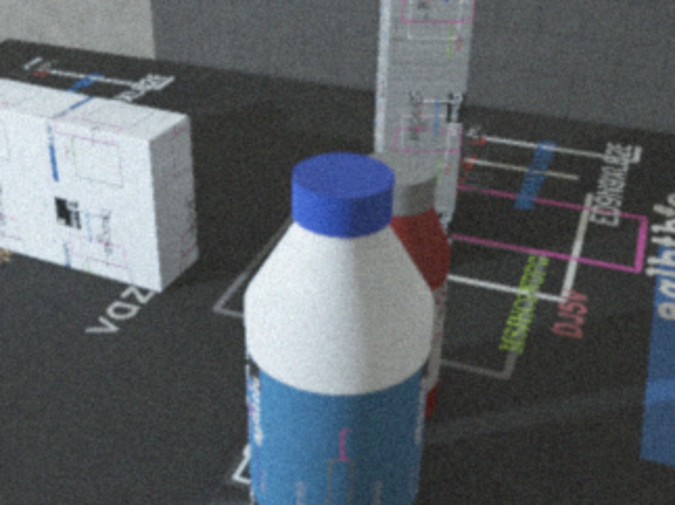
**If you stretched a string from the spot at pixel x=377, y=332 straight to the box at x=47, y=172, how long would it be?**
0.260 meters

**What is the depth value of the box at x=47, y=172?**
It's roughly 0.458 meters from the lens.

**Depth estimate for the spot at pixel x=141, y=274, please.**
Estimated at 0.465 meters.

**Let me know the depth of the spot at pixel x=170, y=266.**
The depth is 0.468 meters.

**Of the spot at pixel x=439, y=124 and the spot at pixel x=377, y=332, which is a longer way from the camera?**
The spot at pixel x=439, y=124 is farther.

